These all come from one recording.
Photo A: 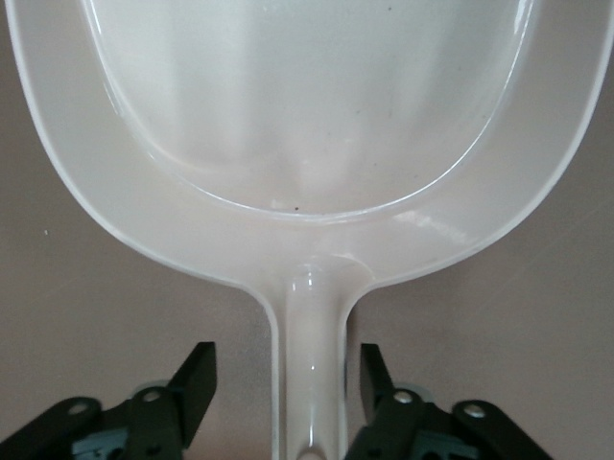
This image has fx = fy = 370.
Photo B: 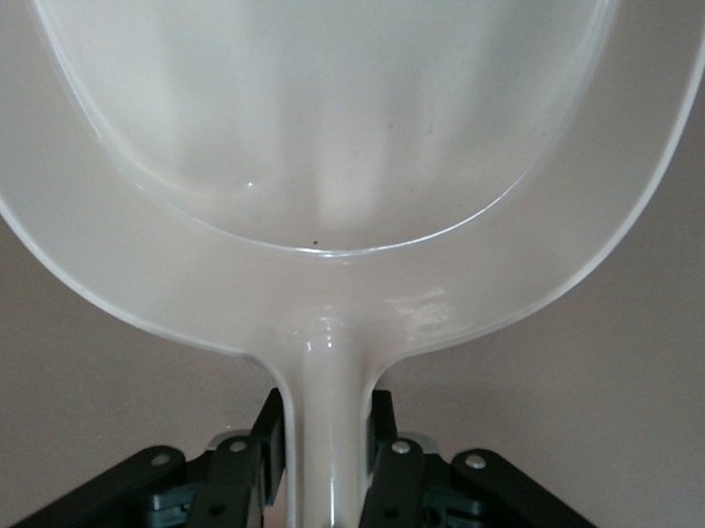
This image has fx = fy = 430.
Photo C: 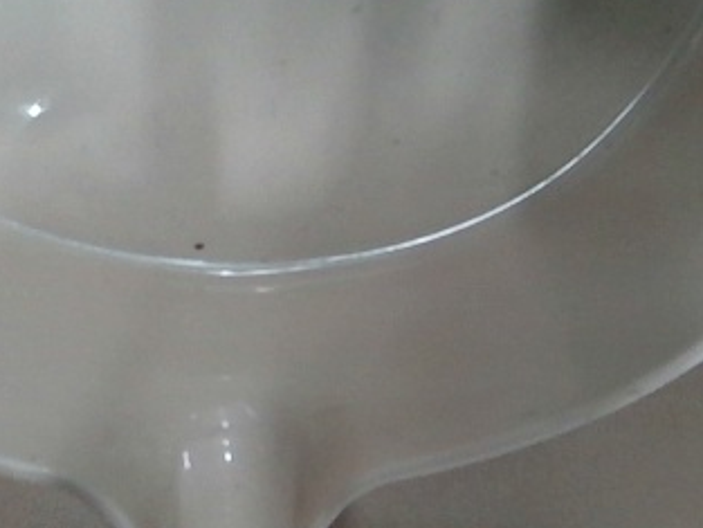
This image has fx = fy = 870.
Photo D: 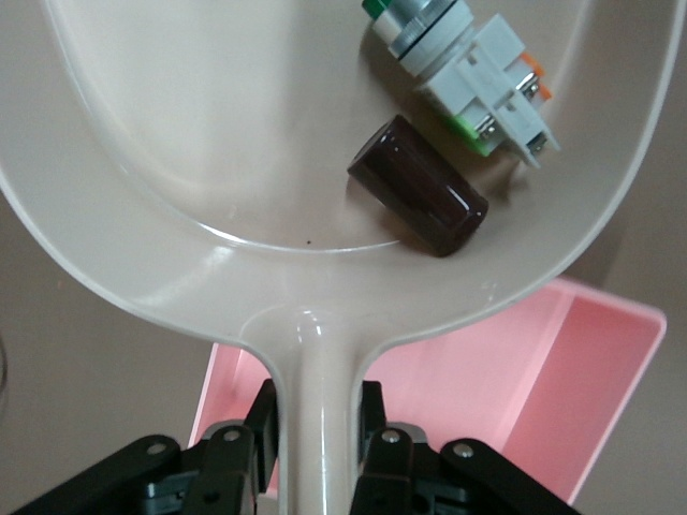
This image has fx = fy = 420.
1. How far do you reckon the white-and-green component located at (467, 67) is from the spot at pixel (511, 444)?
404 mm
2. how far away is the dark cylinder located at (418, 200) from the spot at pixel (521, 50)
66 mm
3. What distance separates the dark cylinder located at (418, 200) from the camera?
170 mm
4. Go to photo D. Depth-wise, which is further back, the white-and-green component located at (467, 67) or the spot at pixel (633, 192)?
the spot at pixel (633, 192)
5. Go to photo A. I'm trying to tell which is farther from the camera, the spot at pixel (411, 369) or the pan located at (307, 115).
the spot at pixel (411, 369)
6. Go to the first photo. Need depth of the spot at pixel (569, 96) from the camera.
149 mm
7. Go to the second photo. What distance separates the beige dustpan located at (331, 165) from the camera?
179 mm
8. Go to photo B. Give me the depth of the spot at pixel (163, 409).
220 mm
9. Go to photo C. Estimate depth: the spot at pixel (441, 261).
187 mm
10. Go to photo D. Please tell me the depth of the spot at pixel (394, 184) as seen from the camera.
170 mm
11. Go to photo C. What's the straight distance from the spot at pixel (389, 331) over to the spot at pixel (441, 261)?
21 mm
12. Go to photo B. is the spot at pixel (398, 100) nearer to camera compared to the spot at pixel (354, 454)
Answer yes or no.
no
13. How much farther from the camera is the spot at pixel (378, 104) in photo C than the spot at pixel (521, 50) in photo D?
29 mm
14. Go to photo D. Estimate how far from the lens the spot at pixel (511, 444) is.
433 mm
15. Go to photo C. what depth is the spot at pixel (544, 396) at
154 mm
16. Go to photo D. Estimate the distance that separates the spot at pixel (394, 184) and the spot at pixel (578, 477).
322 mm
